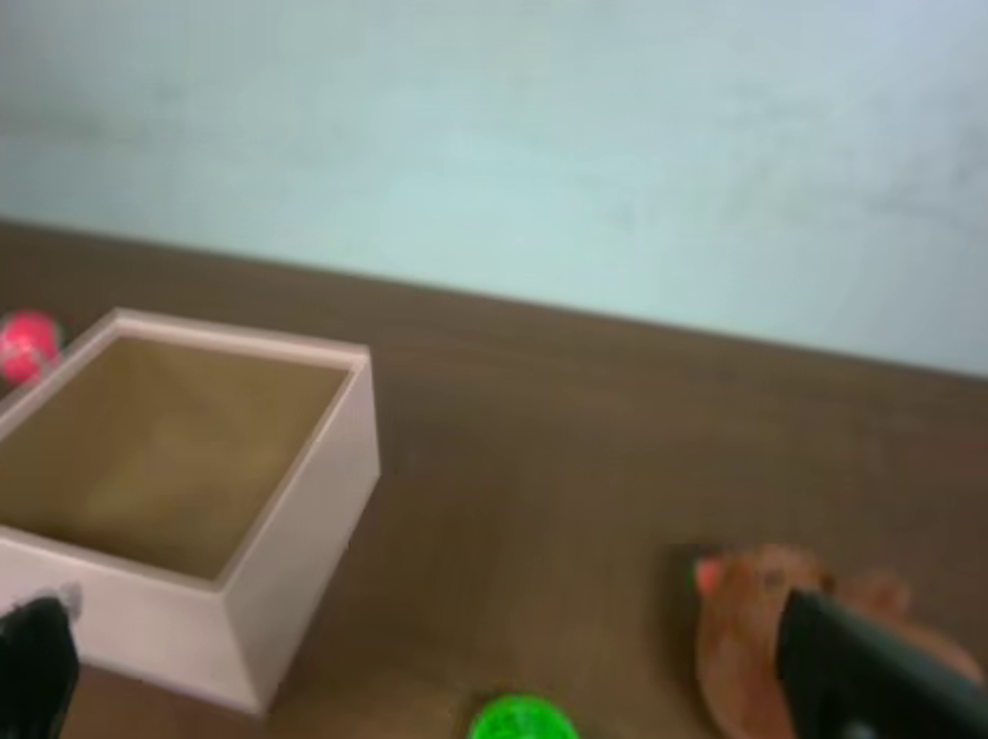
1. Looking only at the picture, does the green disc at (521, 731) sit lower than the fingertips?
Yes.
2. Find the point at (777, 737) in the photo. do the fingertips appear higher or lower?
In the photo, the fingertips appear higher than the point at (777, 737).
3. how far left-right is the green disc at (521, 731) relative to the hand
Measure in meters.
Best guess: 0.052 m right.
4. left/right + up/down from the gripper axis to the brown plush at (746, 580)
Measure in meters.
You'd move 0.164 m right and 0.158 m down.
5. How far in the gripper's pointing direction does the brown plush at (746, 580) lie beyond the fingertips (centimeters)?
It's 19.4 cm.
